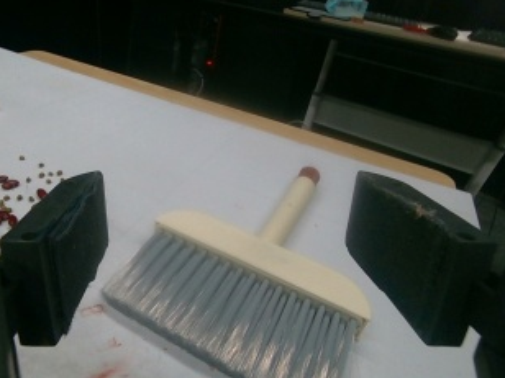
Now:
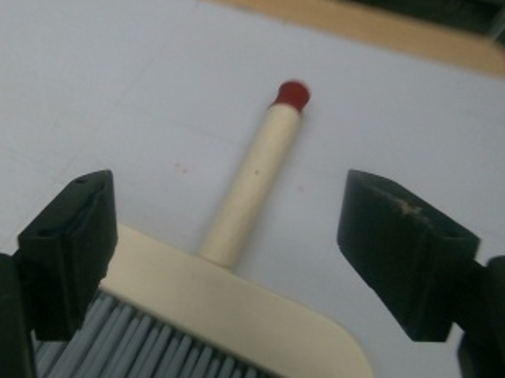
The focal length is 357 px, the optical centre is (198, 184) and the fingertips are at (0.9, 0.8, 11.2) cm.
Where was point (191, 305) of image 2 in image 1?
[256, 256]
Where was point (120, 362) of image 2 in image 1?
[207, 290]
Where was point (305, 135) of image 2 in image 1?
[317, 199]
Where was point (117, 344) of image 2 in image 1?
[208, 276]
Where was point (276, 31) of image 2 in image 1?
[295, 146]
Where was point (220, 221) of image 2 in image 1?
[268, 228]
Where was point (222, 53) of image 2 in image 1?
[260, 152]
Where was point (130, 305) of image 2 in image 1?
[217, 255]
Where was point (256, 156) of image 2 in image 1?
[289, 197]
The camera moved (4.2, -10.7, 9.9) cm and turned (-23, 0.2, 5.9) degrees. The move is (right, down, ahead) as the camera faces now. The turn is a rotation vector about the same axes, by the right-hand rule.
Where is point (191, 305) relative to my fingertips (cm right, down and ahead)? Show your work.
In image 1: (256, 256)
Lens distortion: small
Corrected for the turn = (256, 256) rotated by (23, -0.2, -5.9) degrees = (255, 105)
Disparity in y = 105 - 305 = -200 px
Pixels from centre = 105 - 184 = -79 px
Depth = (focal length * move down - pixels from centre * move ahead) / disparity = (357 * (-10.7) - (-79) * 9.9) / (-200) = (-3819.9 - (-782.1)) / (-200) = -3037.8 / (-200) = 15.2 cm
Right of the camera = (x - centre x) * depth / focal length = (191 - 198) * 15.2 / 357 = -0.3 cm
Down from the camera = (y - centre y) * depth / focal length = (305 - 184) * 15.2 / 357 = 5.2 cm
From the fingertips = (right, down, depth) - fingertips = (-0.3, 5.2, 15.2) - (0.9, 0.8, 11.2) = (-1.2, 4.4, 4.0) cm
Between the fingers? no
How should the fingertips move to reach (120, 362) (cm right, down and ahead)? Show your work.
In image 1: (207, 290)
Lens distortion: small
Corrected for the turn = (207, 290) rotated by (23, -0.2, -5.9) degrees = (209, 142)
Disparity in y = 142 - 362 = -220 px
Pixels from centre = 142 - 184 = -42 px
Depth = (focal length * move down - pixels from centre * move ahead) / disparity = (357 * (-10.7) - (-42) * 9.9) / (-220) = (-3819.9 - (-415.8)) / (-220) = -3404.1 / (-220) = 15.5 cm
Right of the camera = (x - centre x) * depth / focal length = (120 - 198) * 15.5 / 357 = -3.4 cm
Down from the camera = (y - centre y) * depth / focal length = (362 - 184) * 15.5 / 357 = 7.7 cm
From the fingertips = (right, down, depth) - fingertips = (-3.4, 7.7, 15.5) - (0.9, 0.8, 11.2) = (-4.3, 6.9, 4.3) cm
Between the fingers? no
